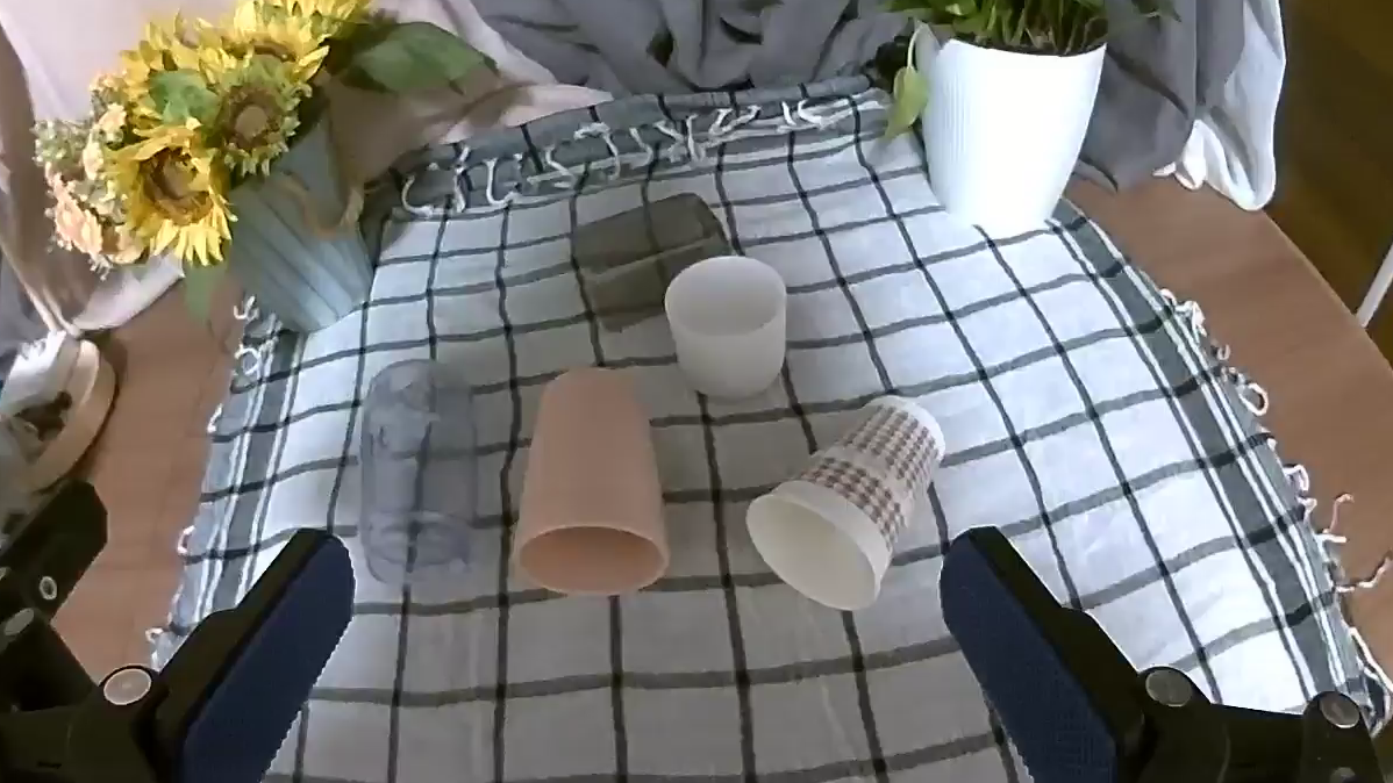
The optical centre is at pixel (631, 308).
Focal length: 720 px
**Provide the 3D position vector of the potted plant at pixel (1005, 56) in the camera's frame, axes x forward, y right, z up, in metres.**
(0.376, 0.220, 0.166)

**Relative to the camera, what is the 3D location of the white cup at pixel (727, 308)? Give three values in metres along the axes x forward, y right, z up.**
(0.395, 0.046, 0.011)

